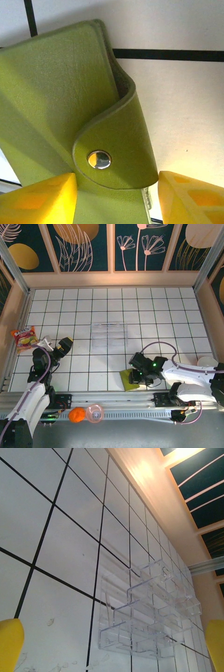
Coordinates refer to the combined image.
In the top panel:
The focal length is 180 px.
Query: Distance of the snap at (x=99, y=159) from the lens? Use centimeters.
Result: 7.6 centimeters.
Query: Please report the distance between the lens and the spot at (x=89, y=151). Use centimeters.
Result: It's roughly 7.4 centimeters from the lens.
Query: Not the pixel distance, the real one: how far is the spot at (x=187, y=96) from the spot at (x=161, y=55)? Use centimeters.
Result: approx 2.0 centimeters
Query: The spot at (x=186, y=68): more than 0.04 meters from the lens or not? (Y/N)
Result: Y.
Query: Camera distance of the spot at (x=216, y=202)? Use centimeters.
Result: The depth is 6.6 centimeters.
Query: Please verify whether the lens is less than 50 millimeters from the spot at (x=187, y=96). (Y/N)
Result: N.
